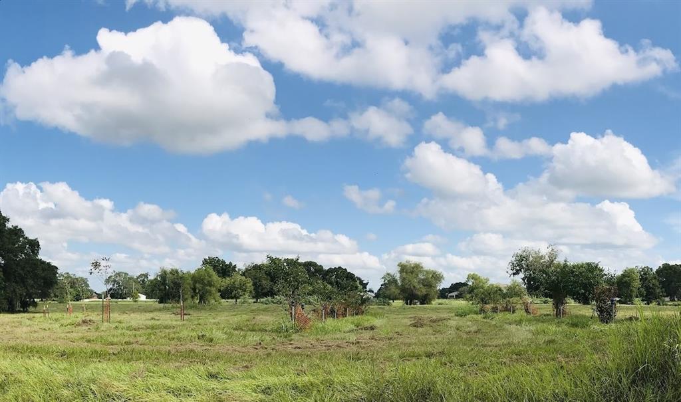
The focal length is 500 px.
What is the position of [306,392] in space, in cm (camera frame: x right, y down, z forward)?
(-53, 302, 785)

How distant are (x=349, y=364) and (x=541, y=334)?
37.9 ft

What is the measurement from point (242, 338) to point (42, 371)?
32.3 ft

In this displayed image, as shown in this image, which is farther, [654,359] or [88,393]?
[88,393]

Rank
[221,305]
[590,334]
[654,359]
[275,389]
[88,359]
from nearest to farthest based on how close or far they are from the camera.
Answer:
[654,359], [275,389], [88,359], [590,334], [221,305]

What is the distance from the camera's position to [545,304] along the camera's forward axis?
63.0m

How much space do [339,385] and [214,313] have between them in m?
40.4

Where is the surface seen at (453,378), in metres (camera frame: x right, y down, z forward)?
(1.82, 2.85, 7.99)

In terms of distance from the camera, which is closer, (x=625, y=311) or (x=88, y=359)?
(x=88, y=359)

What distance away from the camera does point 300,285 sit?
28000 mm

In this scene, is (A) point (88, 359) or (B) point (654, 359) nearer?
(B) point (654, 359)

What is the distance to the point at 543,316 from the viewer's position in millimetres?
31016

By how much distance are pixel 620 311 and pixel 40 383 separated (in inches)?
1357

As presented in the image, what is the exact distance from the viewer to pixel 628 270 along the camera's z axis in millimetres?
72312

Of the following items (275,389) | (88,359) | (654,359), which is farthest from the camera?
(88,359)

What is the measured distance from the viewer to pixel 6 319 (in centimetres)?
3584

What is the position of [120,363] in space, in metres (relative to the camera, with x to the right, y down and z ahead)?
(-5.02, 3.71, 11.32)

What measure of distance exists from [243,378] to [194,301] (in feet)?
178

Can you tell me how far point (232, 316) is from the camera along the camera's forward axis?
126ft

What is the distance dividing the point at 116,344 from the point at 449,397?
51.1ft

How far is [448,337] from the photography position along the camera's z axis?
19.2 m

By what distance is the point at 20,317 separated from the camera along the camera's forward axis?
39.7 meters

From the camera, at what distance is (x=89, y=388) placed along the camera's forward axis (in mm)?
8930
